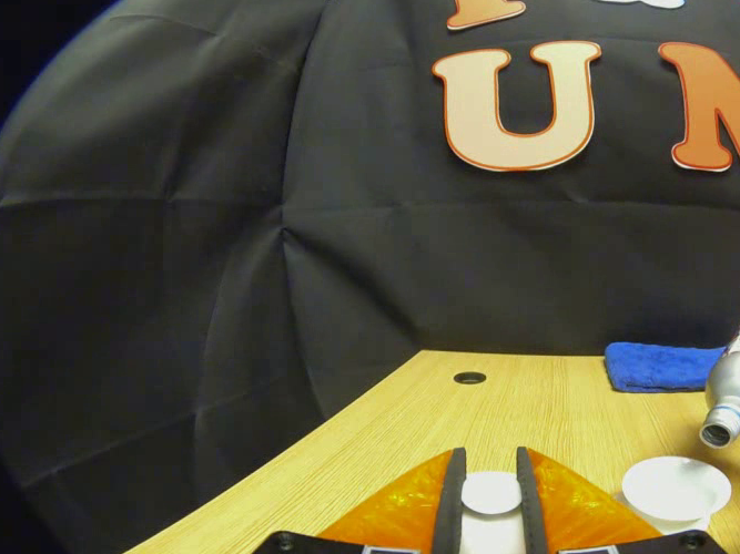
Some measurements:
Is point x=385, y=442 farther from the camera than the open white teacup at pixel x=676, y=489? Return a boolean.
true
The white teacup lid at pixel x=492, y=492 is how far from the camera?
about 95 mm
Find out if the wooden table at pixel x=538, y=408 is farther than 920 mm from the camera
Return a boolean.
false
How much distance separates the camera from the folded blue cloth at pixel x=655, y=365?
about 412 mm
how far between the folded blue cloth at pixel x=655, y=365 and the wooden table at pixel x=538, y=408
about 229 mm
Give me the depth of point x=233, y=473.
about 505 mm
Tell me how far into the scene point x=626, y=178 sits, measured from the camera.
about 467 mm
In the actual world, the open white teacup at pixel x=676, y=489 is how far from the white teacup lid at pixel x=492, y=492?
about 173 mm
